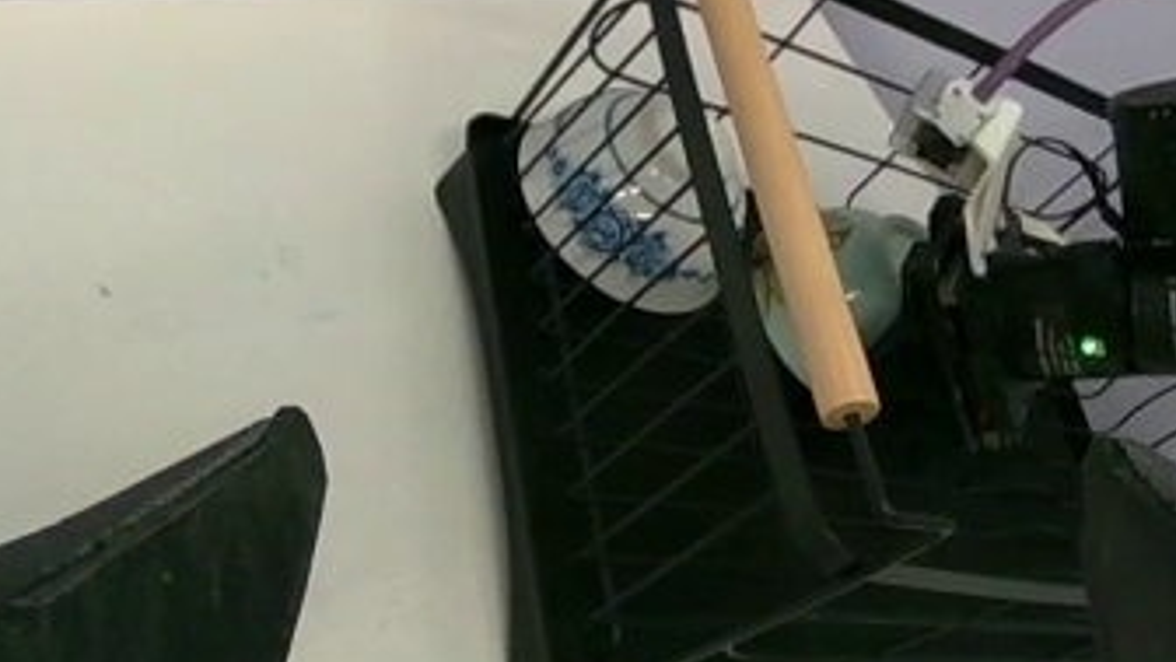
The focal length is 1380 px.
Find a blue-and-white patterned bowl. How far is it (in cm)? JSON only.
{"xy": [603, 162], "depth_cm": 61.0}
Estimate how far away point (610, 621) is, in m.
0.541
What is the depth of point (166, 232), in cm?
56.6
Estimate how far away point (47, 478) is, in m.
0.482
